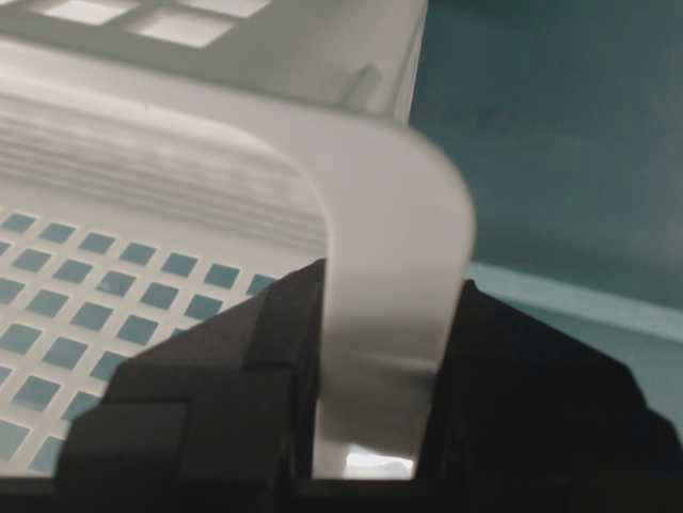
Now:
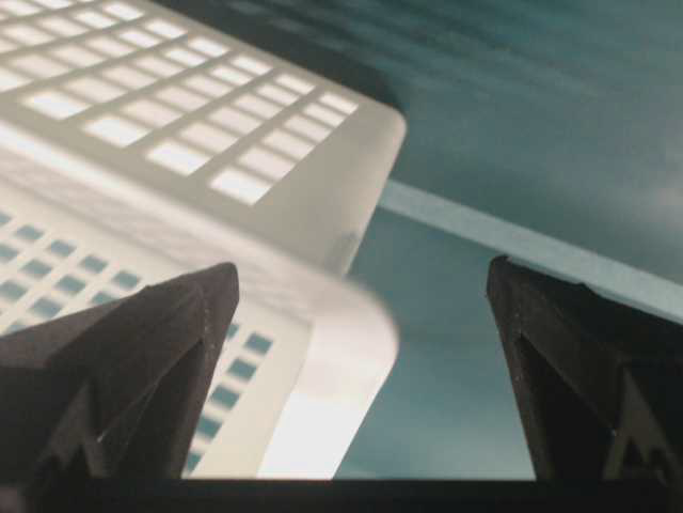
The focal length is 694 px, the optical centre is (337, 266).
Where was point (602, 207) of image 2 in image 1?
[620, 241]
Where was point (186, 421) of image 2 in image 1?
on the gripper
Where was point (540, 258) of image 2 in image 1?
[560, 293]
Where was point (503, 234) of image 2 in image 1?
[518, 274]
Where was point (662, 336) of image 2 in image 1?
on the gripper
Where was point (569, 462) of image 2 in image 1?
on the gripper
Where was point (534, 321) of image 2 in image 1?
on the gripper
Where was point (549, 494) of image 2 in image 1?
on the gripper
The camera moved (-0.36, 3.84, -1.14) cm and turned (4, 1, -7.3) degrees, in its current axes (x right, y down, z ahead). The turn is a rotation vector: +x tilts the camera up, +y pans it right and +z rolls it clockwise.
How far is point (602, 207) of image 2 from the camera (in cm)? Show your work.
In image 1: (620, 241)
Lens distortion: small
With the camera's turn undone = (620, 241) rotated by (-4, -1, 7.3) degrees = (604, 325)
Parallax in y = 325 - 207 = 118 px
Pixels from centre = 325 - 266 = 59 px
Depth = (focal length × move down - pixels from centre × move ahead) / parallax = (694 × 3.84 - 59 × (-1.14)) / 118 = (2664.96 - (-67.26)) / 118 = 2732.22 / 118 = 23.2 cm
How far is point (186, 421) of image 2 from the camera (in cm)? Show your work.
In image 1: it moves with the camera, so can't triangulate
Depth by eye ≈ 13.0 cm
